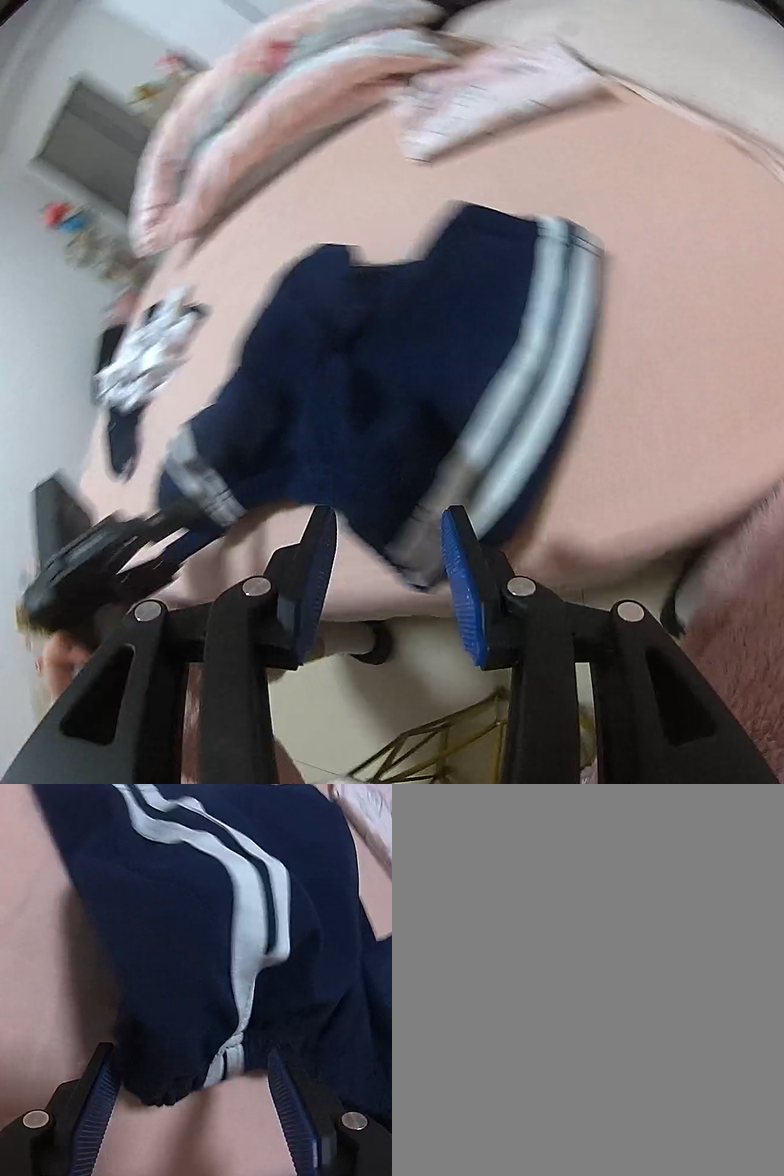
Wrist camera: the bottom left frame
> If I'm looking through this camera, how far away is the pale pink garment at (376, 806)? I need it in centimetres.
Roughly 45.1 cm from the viewpoint.
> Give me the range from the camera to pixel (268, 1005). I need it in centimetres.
It's 16.1 cm away.
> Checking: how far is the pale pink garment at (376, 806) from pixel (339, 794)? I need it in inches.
approx 4.6 in
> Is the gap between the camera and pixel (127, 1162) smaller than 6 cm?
Nope
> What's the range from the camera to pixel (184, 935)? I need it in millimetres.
Close to 119 mm.
